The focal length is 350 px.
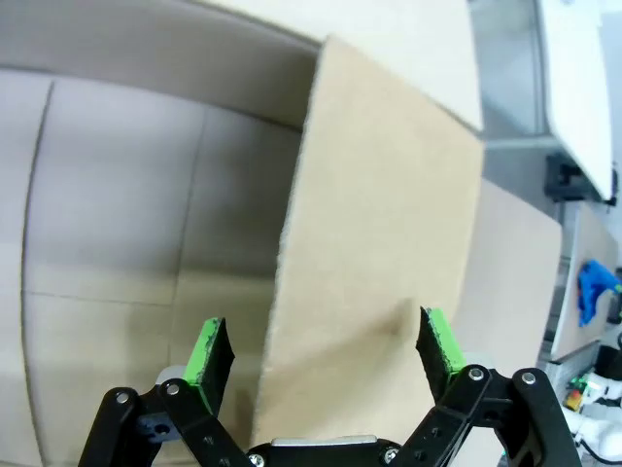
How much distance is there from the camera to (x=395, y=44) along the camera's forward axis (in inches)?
5.35

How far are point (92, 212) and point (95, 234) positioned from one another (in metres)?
0.012

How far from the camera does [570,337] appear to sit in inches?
42.92

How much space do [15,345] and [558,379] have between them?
5.107ft

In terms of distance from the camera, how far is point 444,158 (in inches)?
5.66

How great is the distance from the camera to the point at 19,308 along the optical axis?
14.7 centimetres

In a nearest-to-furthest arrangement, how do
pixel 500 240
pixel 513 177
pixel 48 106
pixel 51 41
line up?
1. pixel 51 41
2. pixel 48 106
3. pixel 500 240
4. pixel 513 177

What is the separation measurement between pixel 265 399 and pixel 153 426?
0.037 metres

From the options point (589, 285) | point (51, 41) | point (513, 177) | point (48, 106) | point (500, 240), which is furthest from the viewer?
point (513, 177)

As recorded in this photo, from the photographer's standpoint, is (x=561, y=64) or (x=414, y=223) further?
(x=561, y=64)

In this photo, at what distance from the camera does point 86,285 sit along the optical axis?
0.554ft

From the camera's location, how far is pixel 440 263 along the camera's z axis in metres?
0.152

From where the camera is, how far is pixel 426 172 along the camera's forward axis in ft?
0.446

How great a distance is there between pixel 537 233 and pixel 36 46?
57.0cm

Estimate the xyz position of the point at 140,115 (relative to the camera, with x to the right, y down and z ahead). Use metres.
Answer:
(-0.097, -0.071, 0.175)

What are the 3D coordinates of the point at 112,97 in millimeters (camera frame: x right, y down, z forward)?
(-111, -80, 165)

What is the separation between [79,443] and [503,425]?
0.236 metres

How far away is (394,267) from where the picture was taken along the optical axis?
131 millimetres

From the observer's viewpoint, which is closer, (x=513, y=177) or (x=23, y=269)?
(x=23, y=269)

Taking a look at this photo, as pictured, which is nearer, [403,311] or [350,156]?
[350,156]

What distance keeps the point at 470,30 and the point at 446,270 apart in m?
0.143

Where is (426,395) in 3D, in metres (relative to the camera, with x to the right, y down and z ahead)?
(0.060, 0.081, 0.166)

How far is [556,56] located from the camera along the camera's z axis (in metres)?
0.484
